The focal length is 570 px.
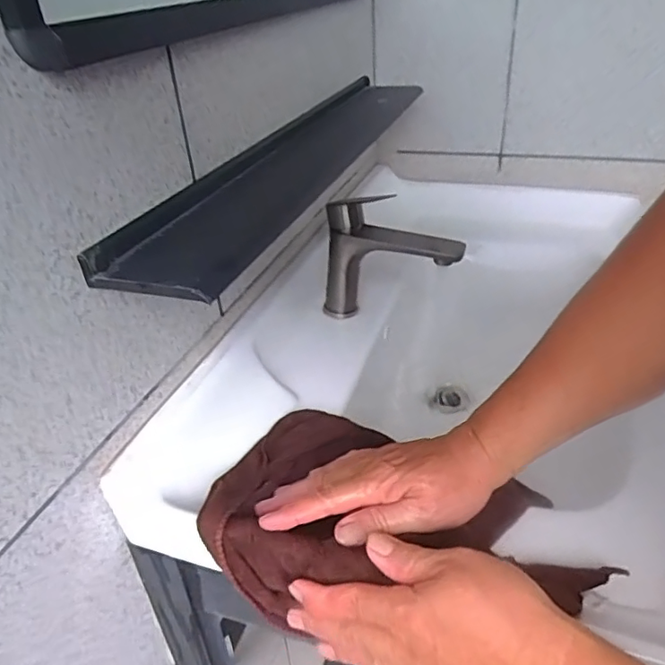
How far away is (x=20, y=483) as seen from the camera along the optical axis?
37.1cm

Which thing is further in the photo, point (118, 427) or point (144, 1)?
point (144, 1)

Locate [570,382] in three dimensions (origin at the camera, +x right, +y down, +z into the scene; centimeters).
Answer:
(16.7, 3.5, 39.8)

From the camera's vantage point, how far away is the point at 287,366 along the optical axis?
68.2 cm

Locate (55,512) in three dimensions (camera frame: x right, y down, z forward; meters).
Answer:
(-0.197, 0.128, 0.403)

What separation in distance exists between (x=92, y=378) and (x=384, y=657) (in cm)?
27.9

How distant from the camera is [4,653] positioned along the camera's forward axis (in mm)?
381

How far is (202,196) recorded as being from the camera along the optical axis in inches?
20.18

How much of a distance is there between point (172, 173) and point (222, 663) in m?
0.514

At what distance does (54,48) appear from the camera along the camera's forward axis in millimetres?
339

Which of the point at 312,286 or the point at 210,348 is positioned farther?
the point at 312,286

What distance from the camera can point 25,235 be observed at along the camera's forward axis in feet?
1.142

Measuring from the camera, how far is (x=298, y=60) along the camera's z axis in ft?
2.211

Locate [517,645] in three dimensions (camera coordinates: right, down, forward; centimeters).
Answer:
(9.9, 16.8, 30.4)

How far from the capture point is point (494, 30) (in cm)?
87.8

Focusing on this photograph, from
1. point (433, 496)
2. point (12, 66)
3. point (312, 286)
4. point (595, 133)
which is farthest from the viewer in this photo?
point (595, 133)

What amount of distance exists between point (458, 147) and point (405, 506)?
2.496 ft

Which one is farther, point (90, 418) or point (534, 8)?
point (534, 8)

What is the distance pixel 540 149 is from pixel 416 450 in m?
0.717

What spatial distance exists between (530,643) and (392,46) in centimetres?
87.1

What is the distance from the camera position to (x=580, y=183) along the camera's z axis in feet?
3.127

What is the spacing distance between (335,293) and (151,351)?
0.304 meters

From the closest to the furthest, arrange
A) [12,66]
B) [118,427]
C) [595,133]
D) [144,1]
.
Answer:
1. [12,66]
2. [118,427]
3. [595,133]
4. [144,1]
